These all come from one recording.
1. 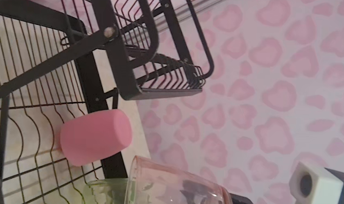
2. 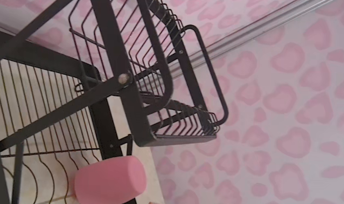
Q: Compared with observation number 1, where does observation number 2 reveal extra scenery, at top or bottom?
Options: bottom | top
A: top
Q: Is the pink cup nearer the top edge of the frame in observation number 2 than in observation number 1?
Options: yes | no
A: no
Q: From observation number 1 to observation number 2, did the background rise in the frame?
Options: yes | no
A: no
